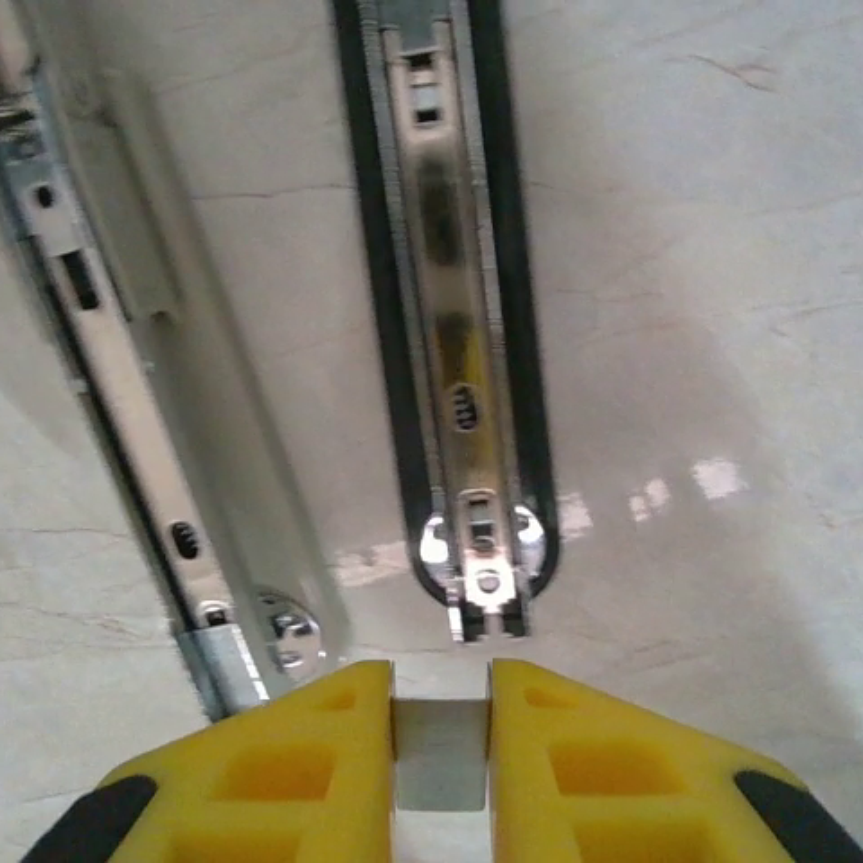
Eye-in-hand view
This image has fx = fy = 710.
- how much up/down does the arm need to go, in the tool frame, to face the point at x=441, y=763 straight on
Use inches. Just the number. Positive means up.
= -0.3
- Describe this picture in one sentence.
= A yellow gripper with black-tipped sides points toward long metal rails, one set in a black rounded frame and another beside a pale cream-coloured piece, on a shiny, pale, veined surface.
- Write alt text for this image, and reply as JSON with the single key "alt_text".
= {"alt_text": "Yellow gripper jaws in front of slotted metal rails on a glossy marble-like surface"}
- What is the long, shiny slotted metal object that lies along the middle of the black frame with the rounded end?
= It is a metal rail that looks like a drawer slide.
